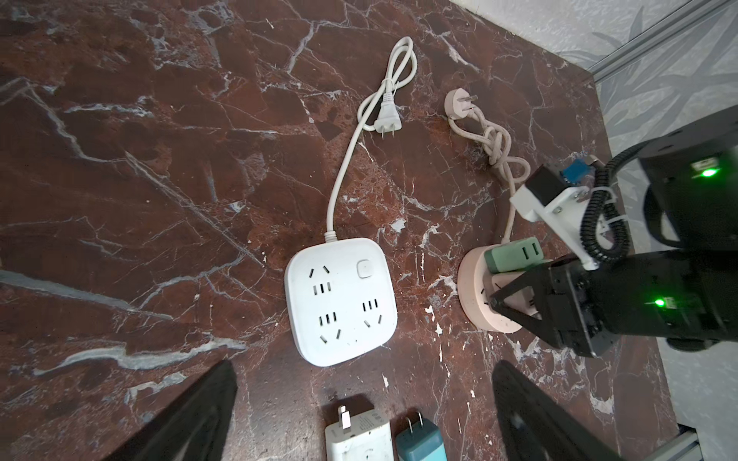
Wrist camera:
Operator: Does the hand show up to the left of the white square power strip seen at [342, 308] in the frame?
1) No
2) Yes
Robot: 1
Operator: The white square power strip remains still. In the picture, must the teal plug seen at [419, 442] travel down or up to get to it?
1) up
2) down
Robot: 1
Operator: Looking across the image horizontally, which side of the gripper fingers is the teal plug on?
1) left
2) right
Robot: 2
